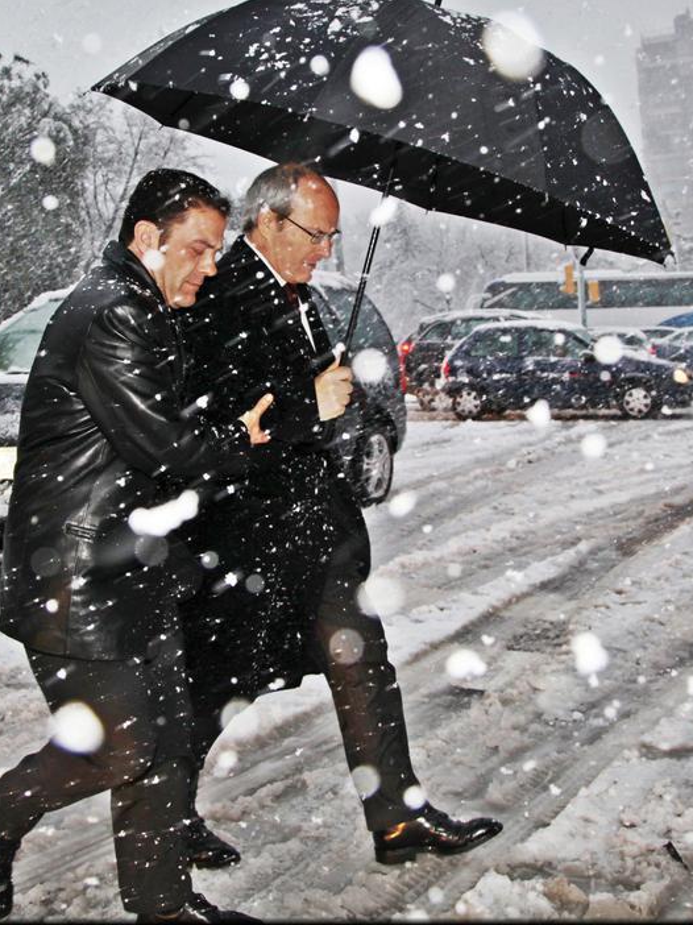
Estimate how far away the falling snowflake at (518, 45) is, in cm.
294.1
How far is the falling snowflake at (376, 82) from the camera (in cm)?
263.9
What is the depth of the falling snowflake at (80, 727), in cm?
226.4
